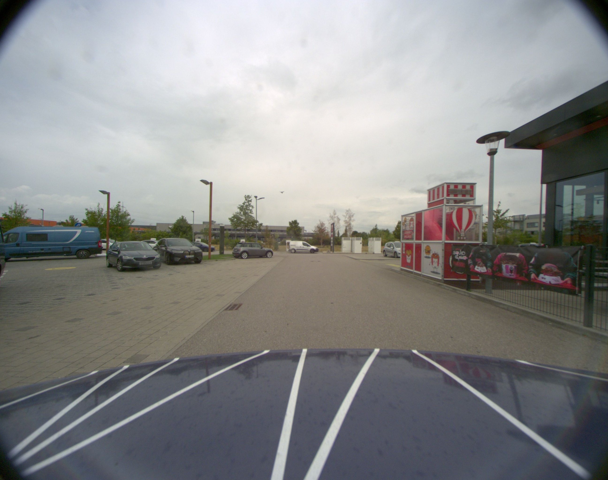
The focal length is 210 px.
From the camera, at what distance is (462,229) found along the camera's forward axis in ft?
22.3

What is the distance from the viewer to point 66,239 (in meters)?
15.9

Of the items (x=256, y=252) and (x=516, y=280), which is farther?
(x=256, y=252)

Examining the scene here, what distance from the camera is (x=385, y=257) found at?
2113cm

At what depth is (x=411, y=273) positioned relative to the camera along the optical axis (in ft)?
28.8

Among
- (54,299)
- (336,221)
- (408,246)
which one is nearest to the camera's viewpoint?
(54,299)

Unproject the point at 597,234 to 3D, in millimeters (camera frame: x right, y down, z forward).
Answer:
(28864, -808, 21114)

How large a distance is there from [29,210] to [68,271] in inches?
770

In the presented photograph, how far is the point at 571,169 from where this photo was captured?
8857 mm

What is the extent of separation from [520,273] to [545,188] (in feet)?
30.5

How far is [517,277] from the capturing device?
14.1 ft

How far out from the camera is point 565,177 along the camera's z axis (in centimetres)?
901

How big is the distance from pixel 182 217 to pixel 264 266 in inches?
1264

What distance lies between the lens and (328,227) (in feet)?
163

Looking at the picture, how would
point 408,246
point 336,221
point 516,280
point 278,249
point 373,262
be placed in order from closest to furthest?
1. point 516,280
2. point 408,246
3. point 373,262
4. point 278,249
5. point 336,221

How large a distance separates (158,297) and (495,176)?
9.67m

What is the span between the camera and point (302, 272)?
36.9 feet

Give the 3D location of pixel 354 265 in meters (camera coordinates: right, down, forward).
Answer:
(3.25, 1.53, 14.17)

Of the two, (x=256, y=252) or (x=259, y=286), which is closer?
(x=259, y=286)

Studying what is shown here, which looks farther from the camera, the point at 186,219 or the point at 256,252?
the point at 186,219

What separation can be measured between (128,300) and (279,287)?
4355 millimetres

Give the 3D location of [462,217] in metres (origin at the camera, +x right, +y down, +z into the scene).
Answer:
(5.00, -0.80, 6.77)

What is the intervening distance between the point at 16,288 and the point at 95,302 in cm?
450
